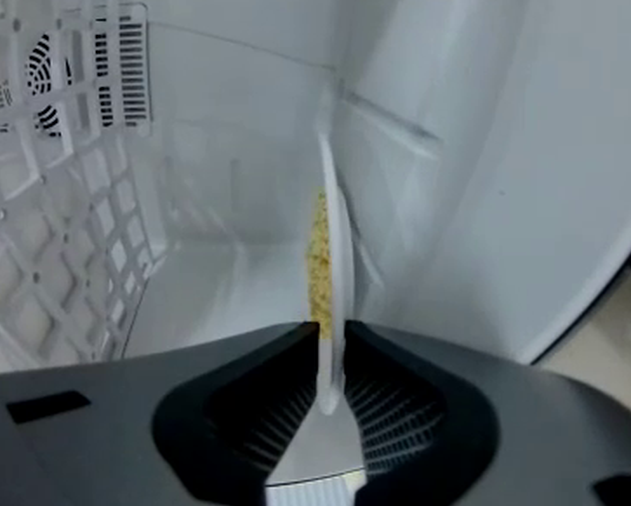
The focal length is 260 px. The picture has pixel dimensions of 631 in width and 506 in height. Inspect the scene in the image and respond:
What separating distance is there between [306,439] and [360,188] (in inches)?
6.44

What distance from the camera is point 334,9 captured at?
136 millimetres

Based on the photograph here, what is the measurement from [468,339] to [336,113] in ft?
0.513

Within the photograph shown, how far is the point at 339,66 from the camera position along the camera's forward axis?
14.9 centimetres

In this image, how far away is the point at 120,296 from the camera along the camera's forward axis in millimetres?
184

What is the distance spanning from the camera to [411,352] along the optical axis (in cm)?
8.3

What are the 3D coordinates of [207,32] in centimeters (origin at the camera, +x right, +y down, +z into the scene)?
(-8.3, -15.6, 14.2)

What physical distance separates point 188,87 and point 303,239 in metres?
0.177

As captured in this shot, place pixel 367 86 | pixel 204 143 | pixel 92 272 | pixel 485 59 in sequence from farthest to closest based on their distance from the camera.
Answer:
pixel 204 143, pixel 92 272, pixel 367 86, pixel 485 59

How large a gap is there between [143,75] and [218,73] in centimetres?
6.1

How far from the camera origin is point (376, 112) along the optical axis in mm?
110

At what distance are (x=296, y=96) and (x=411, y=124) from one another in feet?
0.441

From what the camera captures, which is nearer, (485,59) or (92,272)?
(485,59)

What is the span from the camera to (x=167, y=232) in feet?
0.824

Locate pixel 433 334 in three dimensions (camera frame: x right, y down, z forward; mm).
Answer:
(40, 29, 86)

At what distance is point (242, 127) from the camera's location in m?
0.196

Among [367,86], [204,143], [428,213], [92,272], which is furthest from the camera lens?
[204,143]

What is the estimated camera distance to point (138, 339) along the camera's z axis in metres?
0.191

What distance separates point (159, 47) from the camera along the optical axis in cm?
14.3

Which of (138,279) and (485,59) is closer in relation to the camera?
(485,59)

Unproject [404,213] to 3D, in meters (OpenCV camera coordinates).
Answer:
(0.034, -0.015, 0.097)

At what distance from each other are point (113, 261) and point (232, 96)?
15.6cm

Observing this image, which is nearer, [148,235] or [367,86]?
[367,86]
